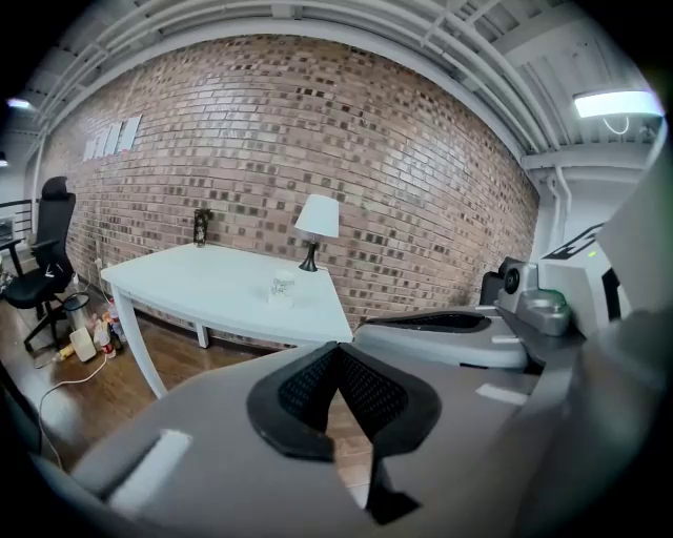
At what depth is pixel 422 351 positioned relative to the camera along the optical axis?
6.7cm

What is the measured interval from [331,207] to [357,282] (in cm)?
50.8

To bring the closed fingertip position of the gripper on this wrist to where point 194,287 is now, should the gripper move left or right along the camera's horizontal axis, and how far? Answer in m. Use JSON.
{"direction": "left", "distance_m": 0.423}

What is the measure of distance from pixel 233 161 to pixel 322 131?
0.53 meters

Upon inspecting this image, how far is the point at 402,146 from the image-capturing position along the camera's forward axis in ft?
2.73

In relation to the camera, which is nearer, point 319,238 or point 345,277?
point 319,238

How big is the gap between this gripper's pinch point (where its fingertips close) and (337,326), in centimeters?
30.6

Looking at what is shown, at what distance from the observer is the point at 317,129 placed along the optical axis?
73.4cm

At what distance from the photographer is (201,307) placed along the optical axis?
1.008 ft

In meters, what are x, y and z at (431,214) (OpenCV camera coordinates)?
(0.662, -0.364, 0.980)

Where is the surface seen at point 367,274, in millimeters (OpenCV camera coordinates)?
(199, 50, 1007)

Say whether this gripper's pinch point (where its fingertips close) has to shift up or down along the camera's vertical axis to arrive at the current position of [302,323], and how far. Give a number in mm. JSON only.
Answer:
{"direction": "down", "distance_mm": 86}

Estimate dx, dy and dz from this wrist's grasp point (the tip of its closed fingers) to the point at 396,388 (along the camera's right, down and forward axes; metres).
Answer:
(0.018, -0.001, -0.053)

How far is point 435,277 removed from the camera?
111.9cm

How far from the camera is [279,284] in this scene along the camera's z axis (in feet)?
1.28

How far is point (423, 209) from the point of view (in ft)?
3.15

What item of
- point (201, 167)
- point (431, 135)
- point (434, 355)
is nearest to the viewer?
point (434, 355)

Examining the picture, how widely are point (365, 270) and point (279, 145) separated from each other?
2.963 feet

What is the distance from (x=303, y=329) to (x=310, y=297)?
17.2cm

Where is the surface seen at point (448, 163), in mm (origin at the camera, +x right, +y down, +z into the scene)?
(827, -769, 904)

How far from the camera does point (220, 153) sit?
2.212 ft

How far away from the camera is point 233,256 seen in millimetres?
705

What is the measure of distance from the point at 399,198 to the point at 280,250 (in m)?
0.79

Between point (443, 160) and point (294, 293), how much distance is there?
1313 millimetres

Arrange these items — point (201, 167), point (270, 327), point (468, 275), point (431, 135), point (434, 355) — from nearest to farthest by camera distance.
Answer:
point (434, 355) < point (270, 327) < point (201, 167) < point (431, 135) < point (468, 275)
